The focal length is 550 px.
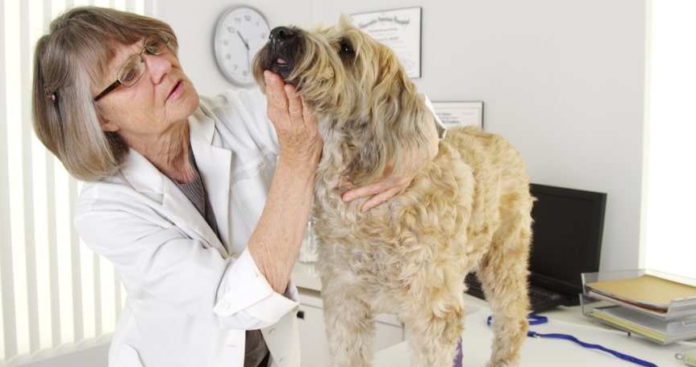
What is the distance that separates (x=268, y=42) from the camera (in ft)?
3.94

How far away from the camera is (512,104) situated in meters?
2.79

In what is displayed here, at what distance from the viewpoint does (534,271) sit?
8.63 feet

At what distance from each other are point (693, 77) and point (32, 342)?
3.18 meters

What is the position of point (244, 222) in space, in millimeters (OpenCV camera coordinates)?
(-290, 108, 1536)

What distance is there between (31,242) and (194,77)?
4.10ft

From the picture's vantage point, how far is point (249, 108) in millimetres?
1626

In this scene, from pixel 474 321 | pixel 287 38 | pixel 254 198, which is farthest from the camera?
pixel 474 321

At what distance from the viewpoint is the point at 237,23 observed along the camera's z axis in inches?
131

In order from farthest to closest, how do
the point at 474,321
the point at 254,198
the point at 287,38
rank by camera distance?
the point at 474,321 > the point at 254,198 > the point at 287,38

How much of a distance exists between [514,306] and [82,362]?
7.03 ft

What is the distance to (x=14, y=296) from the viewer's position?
2.49m

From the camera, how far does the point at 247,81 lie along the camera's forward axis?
11.5 feet

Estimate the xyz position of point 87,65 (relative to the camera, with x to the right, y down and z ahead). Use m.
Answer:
(-0.62, -0.28, 1.30)

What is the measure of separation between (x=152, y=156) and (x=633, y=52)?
79.9 inches

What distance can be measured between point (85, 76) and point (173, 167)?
351mm

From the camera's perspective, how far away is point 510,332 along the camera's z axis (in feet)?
5.79

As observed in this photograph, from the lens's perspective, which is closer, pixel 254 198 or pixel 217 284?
pixel 217 284

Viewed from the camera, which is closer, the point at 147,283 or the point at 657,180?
the point at 147,283

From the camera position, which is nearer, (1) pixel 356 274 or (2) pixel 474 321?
(1) pixel 356 274

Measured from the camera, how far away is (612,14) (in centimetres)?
243

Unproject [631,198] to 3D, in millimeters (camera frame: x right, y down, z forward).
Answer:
(1236, 66, 2444)

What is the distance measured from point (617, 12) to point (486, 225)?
142 centimetres
